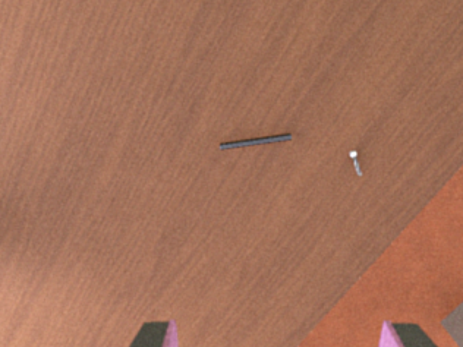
Depth-wise, along the approach, the driver bit at (255, 141) lies in front of the fingers by 0.28 m.
Aiming the tool tip at the spot at (144, 71) without moving forward requires 0.10 m left and 0.06 m up.
Centering the tool tip on the spot at (305, 68) calls for a sideways translation of 0.05 m right.
